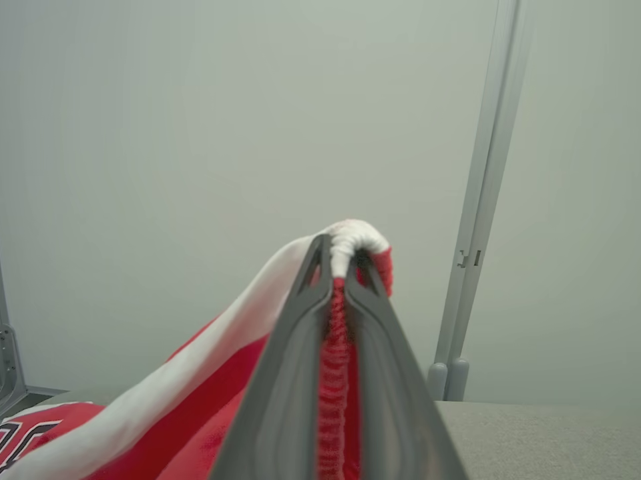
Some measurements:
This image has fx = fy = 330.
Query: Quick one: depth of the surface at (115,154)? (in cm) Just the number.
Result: 55.5
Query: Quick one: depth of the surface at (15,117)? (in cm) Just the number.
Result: 52.9
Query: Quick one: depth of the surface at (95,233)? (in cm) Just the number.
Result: 59.6
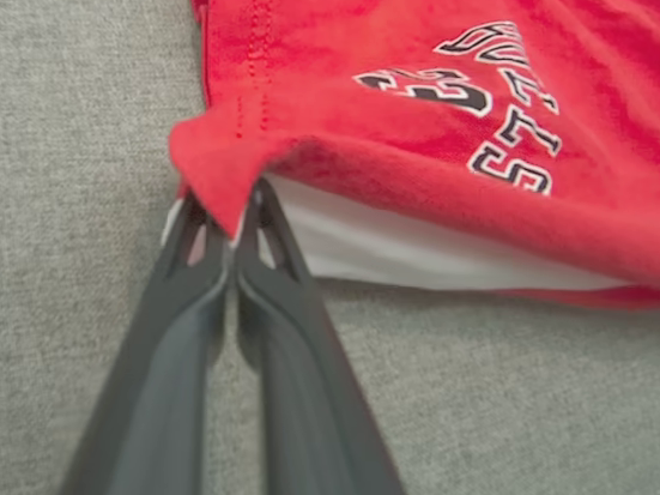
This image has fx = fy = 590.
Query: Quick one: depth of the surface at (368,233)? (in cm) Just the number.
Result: 12.8
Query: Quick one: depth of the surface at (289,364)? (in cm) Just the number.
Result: 7.2
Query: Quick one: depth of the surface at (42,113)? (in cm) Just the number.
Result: 11.5
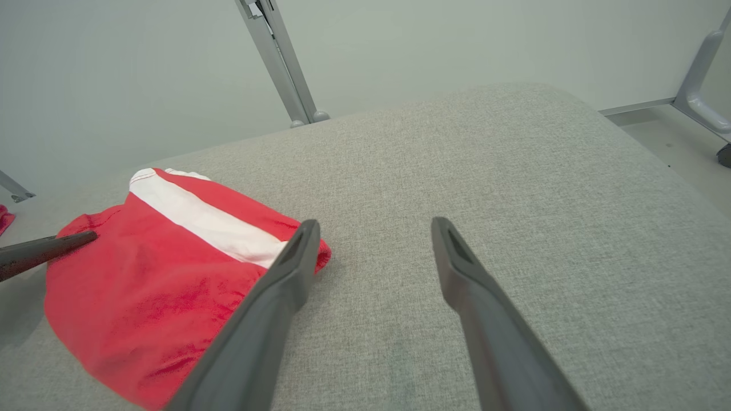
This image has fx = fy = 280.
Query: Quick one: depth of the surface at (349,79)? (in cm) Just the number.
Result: 62.6
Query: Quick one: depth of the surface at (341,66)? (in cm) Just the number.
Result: 60.6
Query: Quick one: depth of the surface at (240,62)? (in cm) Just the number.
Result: 58.3
